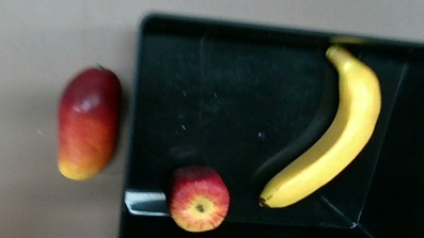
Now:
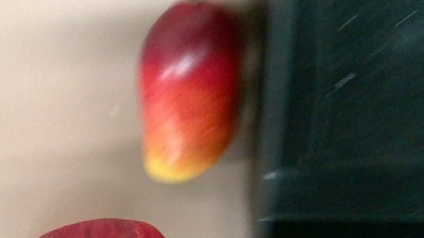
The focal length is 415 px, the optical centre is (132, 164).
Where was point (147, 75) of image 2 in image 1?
[64, 108]
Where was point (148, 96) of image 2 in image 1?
[64, 121]
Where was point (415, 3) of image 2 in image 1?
[220, 87]
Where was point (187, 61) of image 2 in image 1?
[89, 103]
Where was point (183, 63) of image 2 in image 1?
[86, 104]
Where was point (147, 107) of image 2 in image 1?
[62, 127]
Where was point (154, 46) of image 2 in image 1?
[70, 92]
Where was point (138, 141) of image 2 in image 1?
[53, 154]
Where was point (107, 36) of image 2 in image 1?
[40, 83]
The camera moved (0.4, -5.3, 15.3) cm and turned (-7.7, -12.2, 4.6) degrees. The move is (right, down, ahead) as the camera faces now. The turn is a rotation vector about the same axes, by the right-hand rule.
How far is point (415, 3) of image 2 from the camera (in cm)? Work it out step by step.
Same point in image 1: (220, 87)
Lens distortion: small
Corrected for the turn = (220, 87) rotated by (7.7, 12.2, -4.6) degrees = (314, 8)
Shift in x = 314 - 415 = -101 px
Pixels from centre = 314 - 132 = 182 px
Depth = (focal length * move right - pixels from centre * move ahead) / shift = (415 * 0.4 - 182 * 15.3) / (-101) = (166 - 2784.6) / (-101) = -2618.6 / (-101) = 25.9 cm
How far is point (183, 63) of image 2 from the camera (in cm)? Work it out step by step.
Same point in image 1: (86, 104)
Lens distortion: small
Corrected for the turn = (86, 104) rotated by (7.7, 12.2, -4.6) degrees = (168, 46)
Shift in y = 46 - 63 = -17 px
Pixels from centre = 46 - 164 = -118 px
Depth = (focal length * move down - pixels from centre * move ahead) / shift = (415 * (-5.3) - (-118) * 15.3) / (-17) = (-2199.5 - (-1805.4)) / (-17) = -394.1 / (-17) = 23.2 cm
